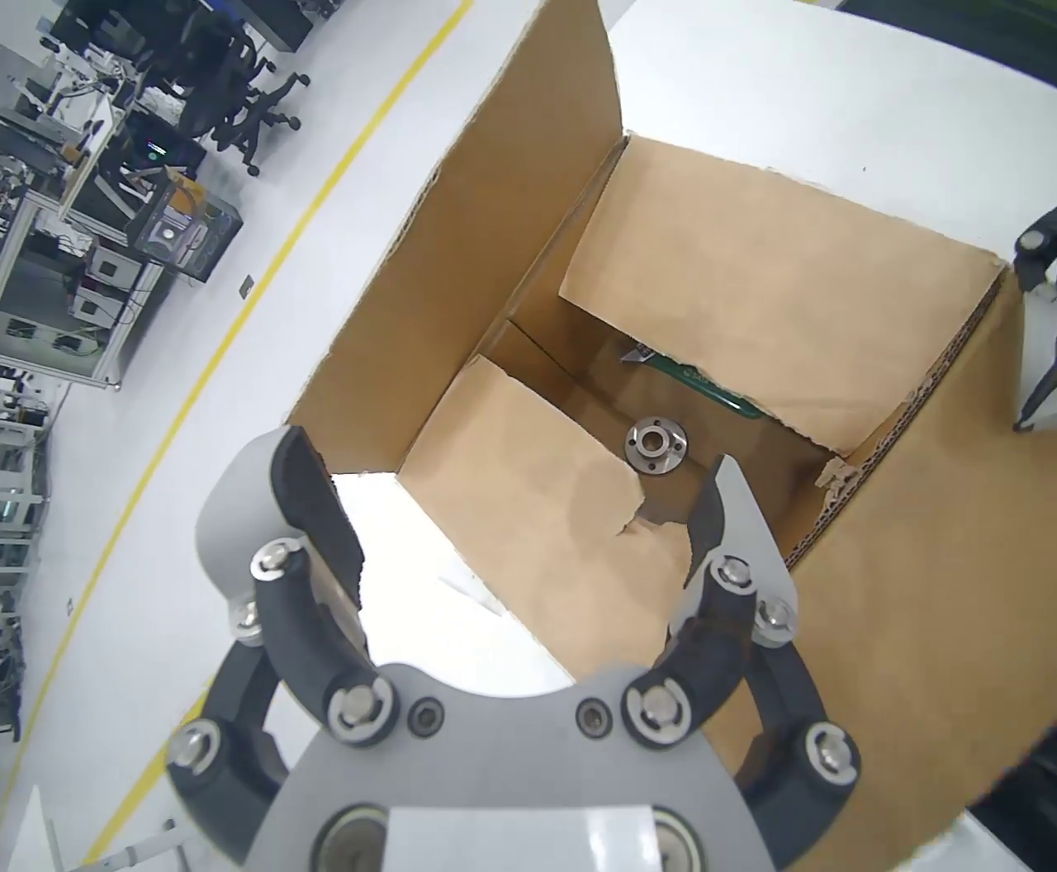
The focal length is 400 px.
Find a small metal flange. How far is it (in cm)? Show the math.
Pixel: (655, 443)
Edge pixels: (624, 447), (687, 447)
Apparent size = 687 − 624 = 63 px
Physical size ≈ 5.7 cm
Distance = focal length × physical size ÷ apparent size = 400 × 5.7 ÷ 63 = 36.2 cm
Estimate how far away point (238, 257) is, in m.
2.23
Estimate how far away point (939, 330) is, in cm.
17.8
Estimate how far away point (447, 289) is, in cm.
23.8
